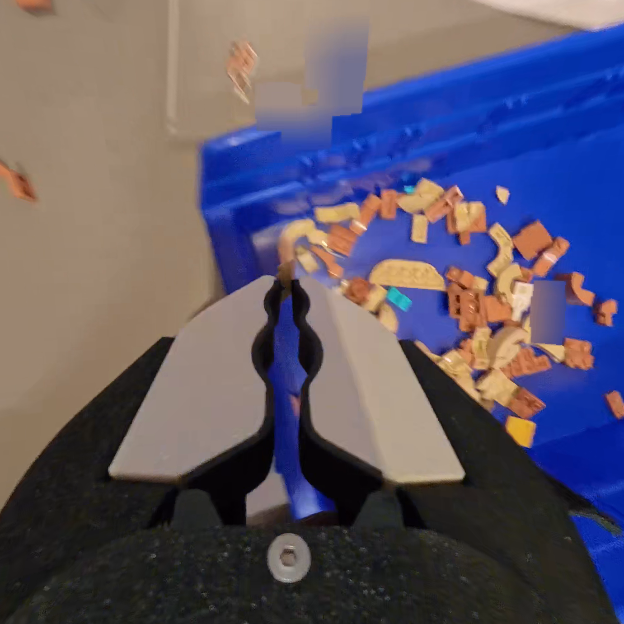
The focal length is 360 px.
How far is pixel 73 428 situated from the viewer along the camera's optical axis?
0.068m

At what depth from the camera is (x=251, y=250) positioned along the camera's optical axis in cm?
21.3

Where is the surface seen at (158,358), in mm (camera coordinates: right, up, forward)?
(-38, -11, 86)

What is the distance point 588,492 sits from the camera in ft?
0.662

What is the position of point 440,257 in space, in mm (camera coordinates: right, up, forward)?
(81, 35, 240)

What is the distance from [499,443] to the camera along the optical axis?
74mm

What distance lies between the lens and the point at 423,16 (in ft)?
0.774

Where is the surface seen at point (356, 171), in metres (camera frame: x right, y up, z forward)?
(0.022, 0.072, 0.186)

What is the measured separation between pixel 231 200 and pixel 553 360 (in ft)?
0.739

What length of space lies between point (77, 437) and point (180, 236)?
0.179 m

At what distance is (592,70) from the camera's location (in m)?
0.162

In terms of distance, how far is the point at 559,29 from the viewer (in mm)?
246

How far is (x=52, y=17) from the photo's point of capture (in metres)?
0.212

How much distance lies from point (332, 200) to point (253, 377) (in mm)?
158

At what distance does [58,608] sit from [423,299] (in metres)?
0.225

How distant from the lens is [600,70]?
0.541 ft
